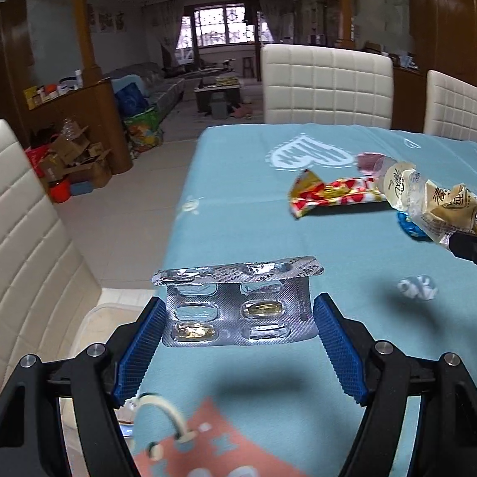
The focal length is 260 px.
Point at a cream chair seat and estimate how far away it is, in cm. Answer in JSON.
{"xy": [310, 83], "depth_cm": 58.6}
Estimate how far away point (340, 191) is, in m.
0.314
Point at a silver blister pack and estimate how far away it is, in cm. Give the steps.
Location: (238, 302)
Opposite edges: (236, 263), (244, 345)
Span in the image = √((244 - 236)² + (345 - 263)²) = 82 px
Real span ≈ 3.9 cm
Distance from the camera = focal length · real span / span in the image = 260 · 3.9 / 82 = 12.4 cm
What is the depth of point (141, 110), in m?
2.252
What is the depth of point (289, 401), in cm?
15.4
